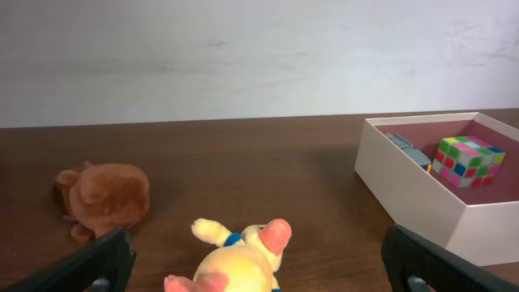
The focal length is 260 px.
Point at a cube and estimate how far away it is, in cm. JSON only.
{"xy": [469, 159], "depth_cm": 36.2}
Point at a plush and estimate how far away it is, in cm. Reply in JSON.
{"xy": [237, 268], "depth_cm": 20.4}
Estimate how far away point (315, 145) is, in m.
0.502
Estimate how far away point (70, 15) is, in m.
0.478
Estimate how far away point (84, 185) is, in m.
0.281
